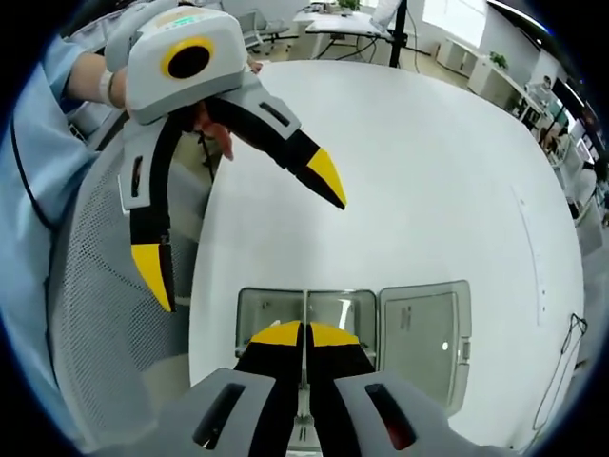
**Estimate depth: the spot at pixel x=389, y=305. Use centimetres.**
16.3 cm

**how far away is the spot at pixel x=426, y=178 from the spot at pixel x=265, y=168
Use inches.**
9.2 in

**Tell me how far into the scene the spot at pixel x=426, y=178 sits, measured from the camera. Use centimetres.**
25.0 cm

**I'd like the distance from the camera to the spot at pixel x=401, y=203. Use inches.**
9.3 in

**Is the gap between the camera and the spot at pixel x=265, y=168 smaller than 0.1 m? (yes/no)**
no

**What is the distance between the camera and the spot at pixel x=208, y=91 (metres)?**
0.093 m

